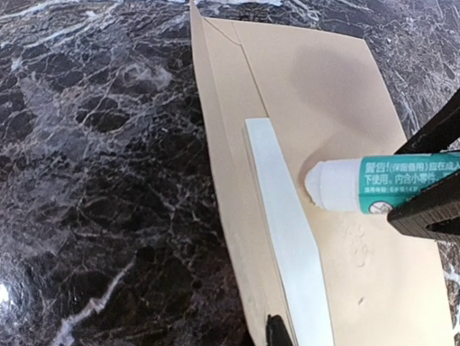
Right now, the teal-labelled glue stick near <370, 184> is 6 centimetres from the gripper tips.
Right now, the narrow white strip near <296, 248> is 4 centimetres from the gripper tips.
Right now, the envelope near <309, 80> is 11 centimetres from the gripper tips.
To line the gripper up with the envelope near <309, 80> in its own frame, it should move 2 centimetres to the right and 6 centimetres up.
